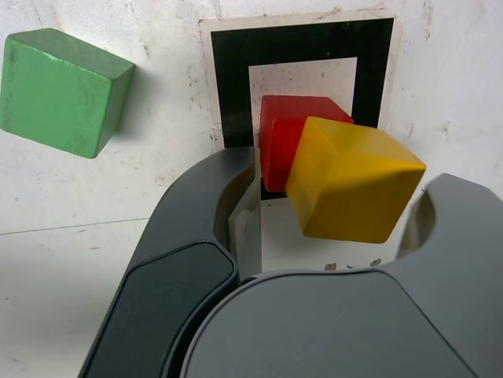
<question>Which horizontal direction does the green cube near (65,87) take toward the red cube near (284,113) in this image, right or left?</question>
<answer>Right.</answer>
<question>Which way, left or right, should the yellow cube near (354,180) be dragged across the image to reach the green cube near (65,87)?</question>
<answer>Left.</answer>
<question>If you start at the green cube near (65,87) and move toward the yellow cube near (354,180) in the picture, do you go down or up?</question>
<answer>Down.</answer>
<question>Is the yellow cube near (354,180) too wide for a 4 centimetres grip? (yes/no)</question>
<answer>Yes.</answer>
